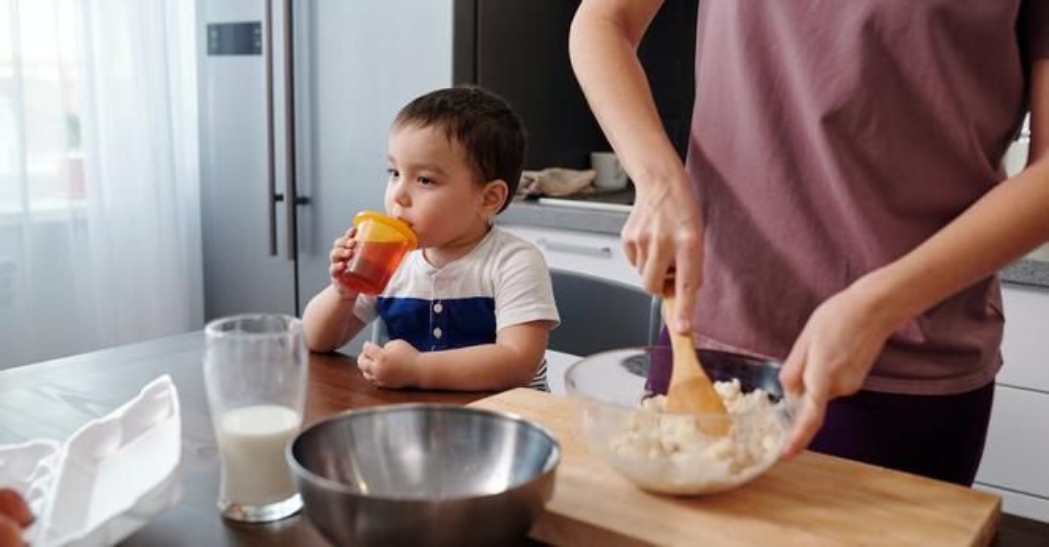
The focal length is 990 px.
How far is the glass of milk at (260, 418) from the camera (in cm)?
75.8
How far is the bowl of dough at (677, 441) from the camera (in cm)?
76.1
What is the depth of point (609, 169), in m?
2.775
